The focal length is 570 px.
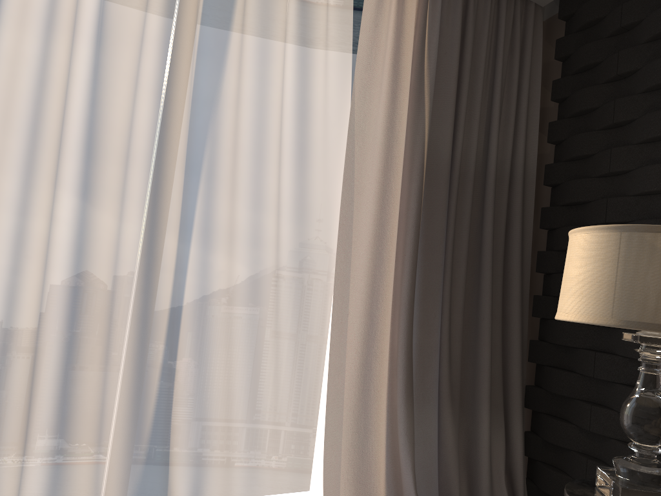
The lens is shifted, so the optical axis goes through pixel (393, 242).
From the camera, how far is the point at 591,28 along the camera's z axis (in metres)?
2.50

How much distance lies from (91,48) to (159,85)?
22 centimetres

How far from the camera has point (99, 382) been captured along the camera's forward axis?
168cm

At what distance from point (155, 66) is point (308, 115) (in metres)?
0.54

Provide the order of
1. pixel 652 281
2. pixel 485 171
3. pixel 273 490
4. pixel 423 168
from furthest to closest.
pixel 485 171
pixel 423 168
pixel 273 490
pixel 652 281

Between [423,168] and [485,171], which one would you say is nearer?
[423,168]

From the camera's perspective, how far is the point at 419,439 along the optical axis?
7.28 feet

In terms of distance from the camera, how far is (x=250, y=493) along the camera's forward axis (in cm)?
199

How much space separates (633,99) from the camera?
7.18 feet

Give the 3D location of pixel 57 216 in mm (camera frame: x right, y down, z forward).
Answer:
(-1008, -79, 1704)

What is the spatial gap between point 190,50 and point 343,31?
63 centimetres

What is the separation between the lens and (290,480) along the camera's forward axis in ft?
6.84

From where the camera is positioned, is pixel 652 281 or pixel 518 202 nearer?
pixel 652 281

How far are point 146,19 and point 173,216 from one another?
0.65 m

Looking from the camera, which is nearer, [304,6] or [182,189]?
[182,189]

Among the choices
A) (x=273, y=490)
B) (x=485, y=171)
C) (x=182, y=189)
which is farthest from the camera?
(x=485, y=171)

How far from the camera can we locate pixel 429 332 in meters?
2.29

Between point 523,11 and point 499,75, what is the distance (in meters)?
0.46

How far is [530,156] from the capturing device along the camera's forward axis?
2.69 metres

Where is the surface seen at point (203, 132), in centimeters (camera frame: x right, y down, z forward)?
(-65, -38, 194)

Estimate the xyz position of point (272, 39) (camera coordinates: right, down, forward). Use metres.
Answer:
(-0.43, -0.72, 2.02)

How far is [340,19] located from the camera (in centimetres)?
222

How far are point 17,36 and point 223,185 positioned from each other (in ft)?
2.28
